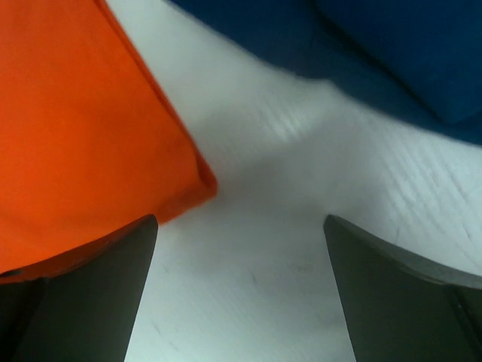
Query: Relative to my fingertips, how far to the side is the navy cloth at [361, 60]?
Result: Right 50 millimeters.
Query: Please tell me the depth of the navy cloth at [361, 60] as seen from the camera.
Result: ~117 millimeters.
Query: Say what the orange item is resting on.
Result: The orange item is resting on a pale, whitish surface.
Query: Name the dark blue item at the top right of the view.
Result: A piece of cloth
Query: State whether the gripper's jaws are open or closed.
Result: The gripper's jaws are open, with a gap between them.
